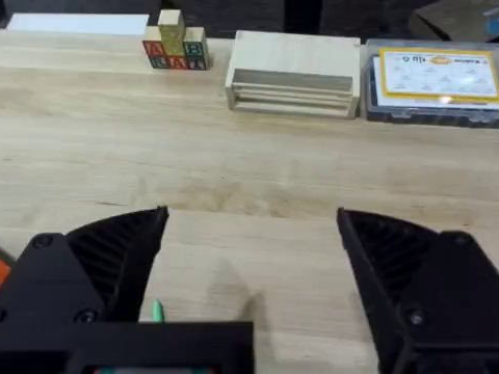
The actual length of the pale wooden box is close to 18.3 centimetres.
The distance from the pale wooden box @ column 296, row 72 to the flat plastic case @ column 442, row 77 is 20.6 centimetres.
From the image, the width of the pale wooden box is estimated at 12.0 centimetres.
